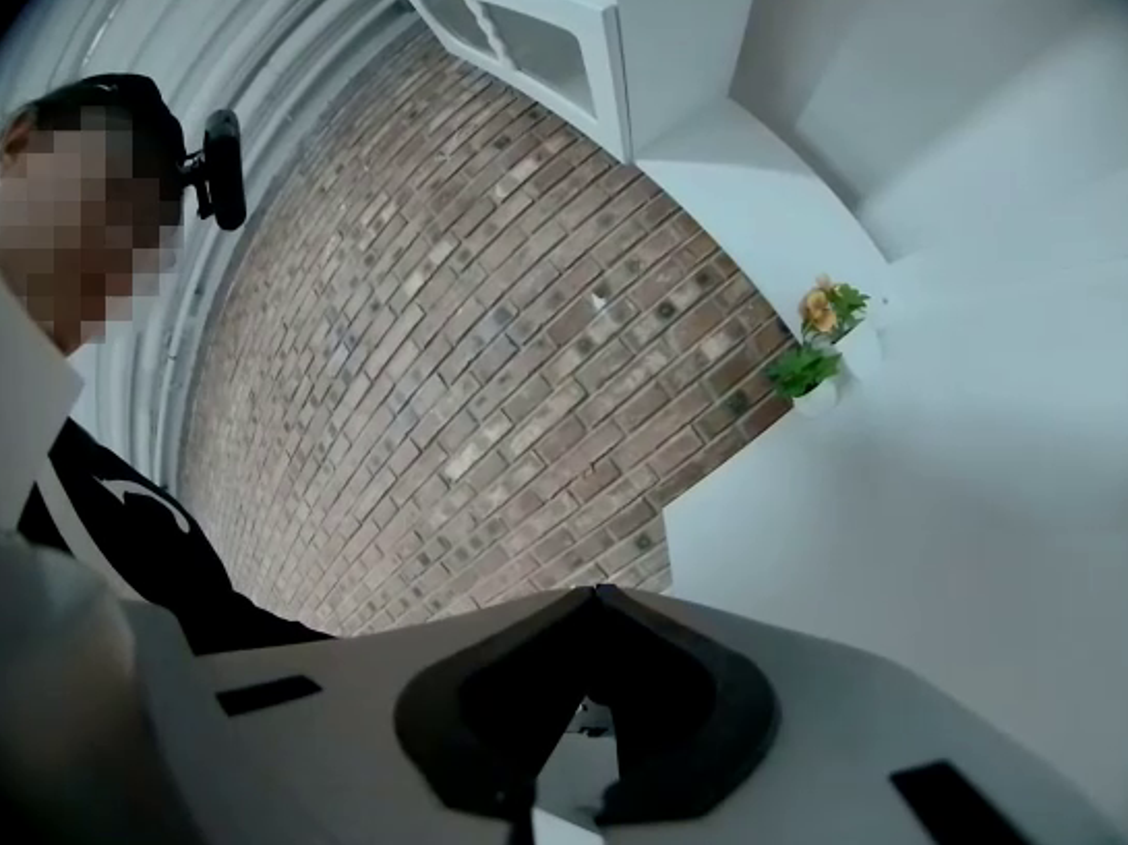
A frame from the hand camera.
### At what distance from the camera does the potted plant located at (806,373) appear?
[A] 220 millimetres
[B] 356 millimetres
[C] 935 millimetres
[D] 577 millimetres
B

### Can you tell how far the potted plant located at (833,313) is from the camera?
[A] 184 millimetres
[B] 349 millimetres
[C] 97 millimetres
B

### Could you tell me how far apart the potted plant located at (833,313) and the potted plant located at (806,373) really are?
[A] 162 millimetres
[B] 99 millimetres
B

